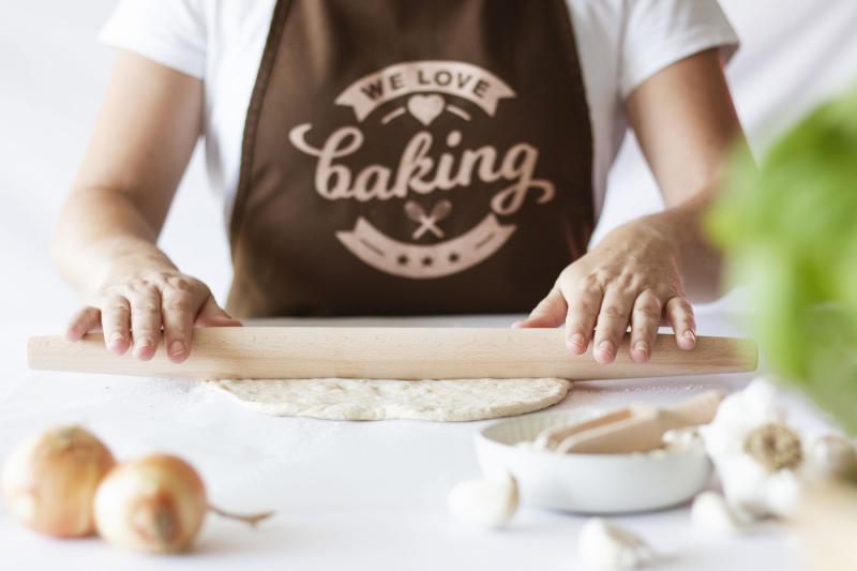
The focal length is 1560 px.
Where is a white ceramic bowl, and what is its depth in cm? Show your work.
Location: (589, 470)
Edge pixels: (476, 449), (703, 487)
Size in pixels = sqrt((703 - 476)**2 + (487 - 449)**2) = 230 px
Actual size ~ 12.7 cm
Distance from the camera = focal length * actual size / size in pixels = 1560 * 12.7 / 230 = 86.1 cm
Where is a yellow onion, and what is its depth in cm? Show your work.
Location: (155, 506)
Edge pixels: (95, 501), (271, 512)
Size in pixels = sqrt((271 - 95)**2 + (512 - 501)**2) = 176 px
Actual size ~ 9.0 cm
Distance from the camera = focal length * actual size / size in pixels = 1560 * 9.0 / 176 = 79.8 cm
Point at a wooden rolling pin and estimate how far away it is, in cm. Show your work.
Location: (386, 354)
Edge pixels: (32, 354), (755, 359)
Size in pixels = sqrt((755 - 32)**2 + (359 - 354)**2) = 723 px
Actual size ~ 56.5 cm
Distance from the camera = focal length * actual size / size in pixels = 1560 * 56.5 / 723 = 121.9 cm
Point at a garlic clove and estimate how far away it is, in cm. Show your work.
Location: (484, 501)
Edge pixels: (447, 507), (517, 497)
Size in pixels = sqrt((517 - 447)**2 + (507 - 497)**2) = 71 px
Actual size ~ 3.9 cm
Distance from the camera = focal length * actual size / size in pixels = 1560 * 3.9 / 71 = 85.7 cm
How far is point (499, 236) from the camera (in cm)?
160.7
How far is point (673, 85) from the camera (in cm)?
161.5
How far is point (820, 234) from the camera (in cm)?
56.7
